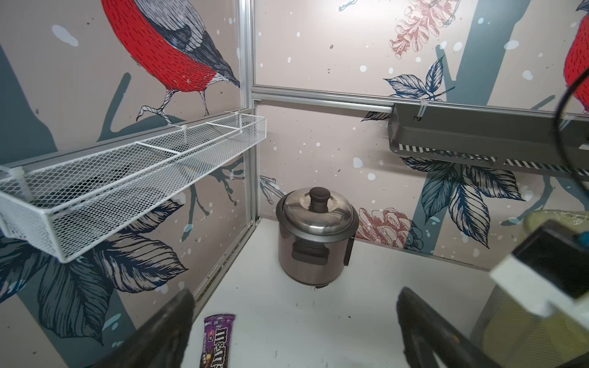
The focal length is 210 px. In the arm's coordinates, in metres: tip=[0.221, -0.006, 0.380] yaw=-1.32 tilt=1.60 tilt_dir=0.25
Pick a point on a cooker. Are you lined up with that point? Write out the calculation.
Cooker: at (315, 251)
Where the gripper would land, going straight down: below the picture
Gap right in the picture ≈ 0.067 m
Gap up in the picture ≈ 0.276 m
Picture right, in the arm's axes = (cos(yaw), sin(yaw)) = (cos(-1.32), sin(-1.32)) = (0.248, -0.969)
Picture up, in the arm's axes = (-sin(yaw), cos(yaw)) = (0.969, 0.248)
Move = gap right × picture right + gap up × picture up = 0.067 × (0.248, -0.969) + 0.276 × (0.969, 0.248) = (0.284, 0.004) m
New position = tip + move = (0.221, -0.006) + (0.284, 0.004) = (0.505, -0.002) m
Length of the move = √(0.284² + 0.004²) = 0.284 m
Lined up (within 0.02 m)? 0.284 ≥ 0.02, so no
